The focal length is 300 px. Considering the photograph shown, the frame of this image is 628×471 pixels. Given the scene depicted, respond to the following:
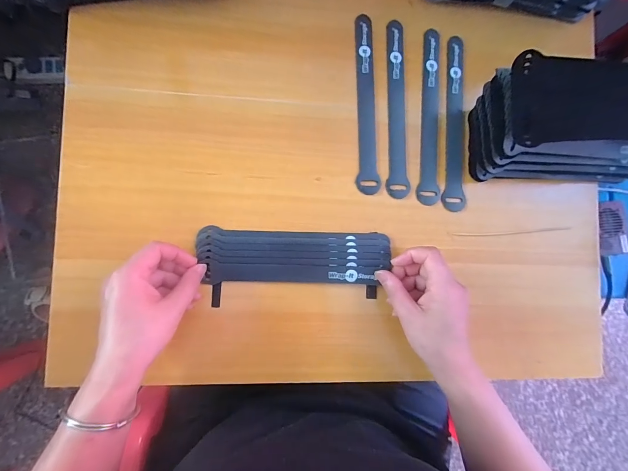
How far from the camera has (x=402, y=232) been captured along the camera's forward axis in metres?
0.341

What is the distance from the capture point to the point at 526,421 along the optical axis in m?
0.940

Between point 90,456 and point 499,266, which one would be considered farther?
point 499,266

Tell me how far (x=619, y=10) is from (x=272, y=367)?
1444 millimetres

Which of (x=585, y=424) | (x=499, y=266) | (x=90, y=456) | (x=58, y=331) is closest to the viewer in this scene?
(x=90, y=456)

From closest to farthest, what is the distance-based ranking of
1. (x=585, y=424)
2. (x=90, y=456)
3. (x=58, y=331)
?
(x=90, y=456)
(x=58, y=331)
(x=585, y=424)

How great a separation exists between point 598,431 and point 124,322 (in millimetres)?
1483

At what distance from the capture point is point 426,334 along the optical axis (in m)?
0.283

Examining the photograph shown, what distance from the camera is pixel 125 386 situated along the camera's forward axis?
236 millimetres

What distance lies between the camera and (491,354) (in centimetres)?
35.8

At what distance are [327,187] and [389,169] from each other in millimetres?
75

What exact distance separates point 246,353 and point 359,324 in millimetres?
123

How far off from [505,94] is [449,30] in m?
0.143

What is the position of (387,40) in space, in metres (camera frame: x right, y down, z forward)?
(0.087, -0.233, 0.362)

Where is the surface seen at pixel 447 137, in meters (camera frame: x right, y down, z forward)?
(0.157, -0.116, 0.359)

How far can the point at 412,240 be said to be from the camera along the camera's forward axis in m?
0.342

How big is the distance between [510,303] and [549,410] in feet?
3.011

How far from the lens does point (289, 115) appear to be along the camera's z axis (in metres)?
0.348

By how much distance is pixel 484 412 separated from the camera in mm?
271

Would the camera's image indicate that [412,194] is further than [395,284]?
Yes

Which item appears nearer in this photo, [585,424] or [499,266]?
[499,266]

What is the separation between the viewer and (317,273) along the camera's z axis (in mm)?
321

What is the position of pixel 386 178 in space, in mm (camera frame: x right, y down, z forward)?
(81, -64, 342)
